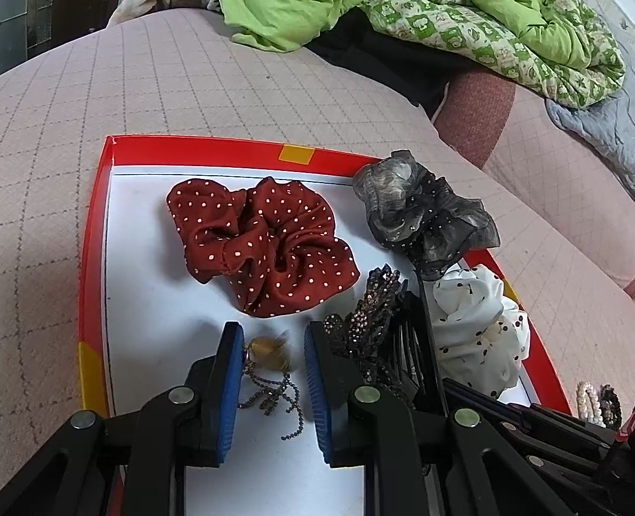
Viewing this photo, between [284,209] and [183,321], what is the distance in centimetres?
7.2

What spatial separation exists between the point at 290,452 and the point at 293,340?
0.05 m

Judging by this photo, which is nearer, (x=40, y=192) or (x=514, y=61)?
(x=40, y=192)

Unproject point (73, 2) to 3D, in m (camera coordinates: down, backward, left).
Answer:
(-0.607, -0.428, 0.548)

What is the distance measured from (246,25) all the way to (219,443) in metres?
0.46

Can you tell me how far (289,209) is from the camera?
163 mm

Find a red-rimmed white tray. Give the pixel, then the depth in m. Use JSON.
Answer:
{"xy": [94, 264], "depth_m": 0.115}

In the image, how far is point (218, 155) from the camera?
191 mm

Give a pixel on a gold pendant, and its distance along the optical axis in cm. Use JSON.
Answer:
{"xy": [267, 352], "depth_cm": 13.4}

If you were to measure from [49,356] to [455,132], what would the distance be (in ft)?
1.96

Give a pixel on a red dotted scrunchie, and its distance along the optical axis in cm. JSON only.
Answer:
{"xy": [261, 248], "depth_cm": 12.5}

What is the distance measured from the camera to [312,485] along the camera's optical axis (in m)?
0.11

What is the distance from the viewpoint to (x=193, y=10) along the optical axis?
40.9 cm

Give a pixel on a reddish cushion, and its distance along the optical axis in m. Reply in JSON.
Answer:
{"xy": [475, 115], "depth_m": 0.479}

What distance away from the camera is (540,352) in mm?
195

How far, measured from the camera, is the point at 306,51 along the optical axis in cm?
43.7

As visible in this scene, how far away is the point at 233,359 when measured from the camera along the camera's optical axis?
96 millimetres

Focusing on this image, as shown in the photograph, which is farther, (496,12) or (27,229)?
(496,12)

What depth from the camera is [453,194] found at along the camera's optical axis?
21.6 cm

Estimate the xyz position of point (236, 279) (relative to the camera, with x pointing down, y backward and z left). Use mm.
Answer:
(9, -135, 34)

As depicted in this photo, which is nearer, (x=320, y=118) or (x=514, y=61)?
(x=320, y=118)
